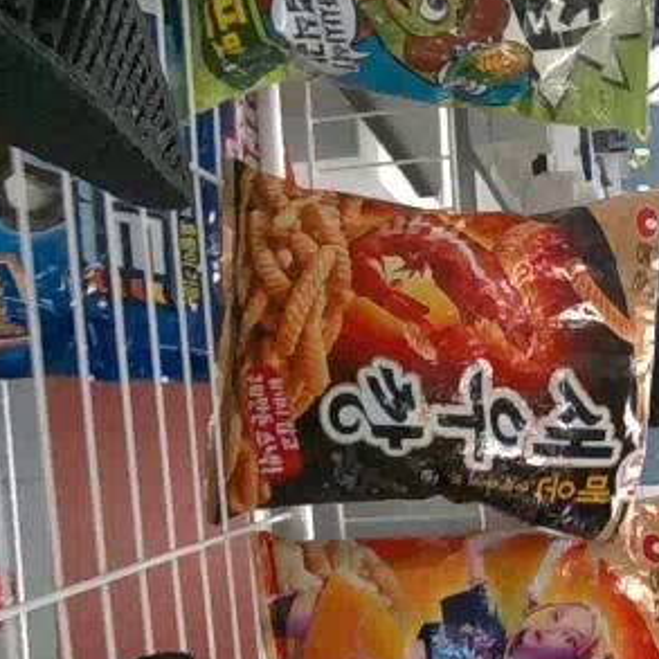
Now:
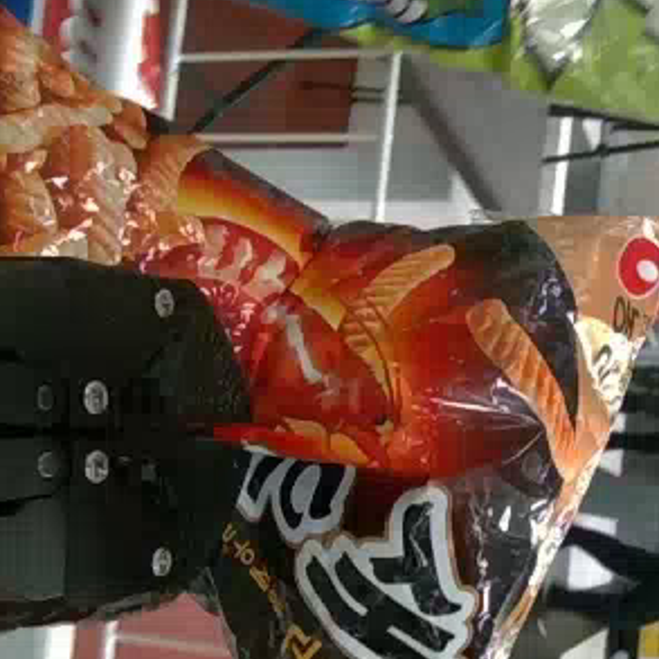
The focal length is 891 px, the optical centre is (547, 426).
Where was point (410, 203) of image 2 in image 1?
[322, 161]
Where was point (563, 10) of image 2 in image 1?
[558, 75]
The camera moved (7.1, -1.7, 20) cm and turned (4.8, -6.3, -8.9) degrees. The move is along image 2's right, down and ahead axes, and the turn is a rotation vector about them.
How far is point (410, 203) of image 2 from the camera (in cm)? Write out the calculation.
In image 1: (322, 161)
Lens distortion: small
Corrected for the turn = (322, 161) rotated by (-4.8, 6.3, 8.9) degrees = (463, 222)
Shift in x = 463 − 410 = 53 px
Pixels from centre = 463 − 547 = -84 px
Depth = (focal length × move right − pixels from centre × move ahead) / shift = (891 × 7.1 − (-84) × 20) / 53 = (6326.1 − (-1680)) / 53 = 8006.1 / 53 = 151.1 cm
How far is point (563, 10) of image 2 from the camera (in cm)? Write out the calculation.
In image 1: (558, 75)
Lens distortion: small
Corrected for the turn = (558, 75) rotated by (-4.8, 6.3, 8.9) degrees = (702, 169)
Shift in y = 169 − 10 = 159 px
Pixels from centre = 169 − 426 = -257 px
Depth = (focal length × move down − pixels from centre × move ahead) / shift = (891 × (-1.7) − (-257) × 20) / 159 = (-1514.7 − (-5140)) / 159 = 3625.3 / 159 = 22.8 cm
